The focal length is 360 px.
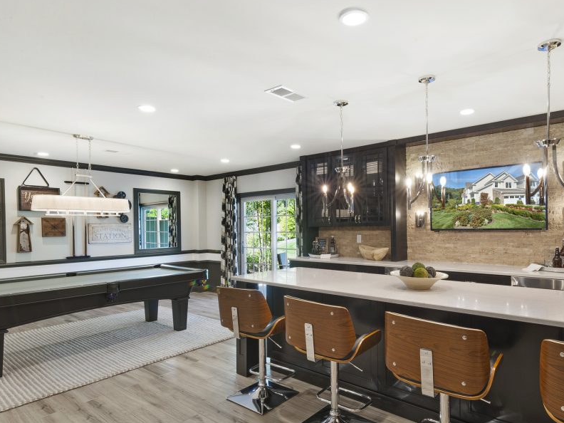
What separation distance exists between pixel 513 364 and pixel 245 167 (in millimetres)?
6090

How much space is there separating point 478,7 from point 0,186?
676cm

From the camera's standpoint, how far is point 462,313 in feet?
6.89

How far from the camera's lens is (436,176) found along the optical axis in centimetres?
469

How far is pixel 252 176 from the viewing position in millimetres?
7559

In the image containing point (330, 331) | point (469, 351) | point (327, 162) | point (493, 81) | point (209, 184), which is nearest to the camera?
point (469, 351)

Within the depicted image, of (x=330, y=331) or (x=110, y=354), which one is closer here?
(x=330, y=331)

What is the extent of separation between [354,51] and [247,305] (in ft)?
6.64

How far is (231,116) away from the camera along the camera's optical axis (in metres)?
4.07

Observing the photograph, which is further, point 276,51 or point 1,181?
point 1,181

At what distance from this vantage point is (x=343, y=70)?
2837 mm

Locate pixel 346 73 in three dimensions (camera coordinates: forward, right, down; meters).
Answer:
(2.88, 0.52, -1.08)

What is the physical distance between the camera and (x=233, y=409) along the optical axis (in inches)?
114

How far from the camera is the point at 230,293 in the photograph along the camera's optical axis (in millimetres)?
2973

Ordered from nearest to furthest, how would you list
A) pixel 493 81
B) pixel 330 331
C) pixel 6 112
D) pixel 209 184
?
1. pixel 330 331
2. pixel 493 81
3. pixel 6 112
4. pixel 209 184

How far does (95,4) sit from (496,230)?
439cm

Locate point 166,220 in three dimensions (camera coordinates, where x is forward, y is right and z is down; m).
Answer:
(8.33, -2.50, 0.22)

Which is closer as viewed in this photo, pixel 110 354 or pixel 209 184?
pixel 110 354

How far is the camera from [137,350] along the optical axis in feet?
14.6

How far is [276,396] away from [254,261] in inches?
187

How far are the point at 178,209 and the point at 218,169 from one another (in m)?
1.42

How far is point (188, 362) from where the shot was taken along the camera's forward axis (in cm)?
397

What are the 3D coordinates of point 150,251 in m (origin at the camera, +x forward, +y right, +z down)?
(7.76, -2.65, 0.84)
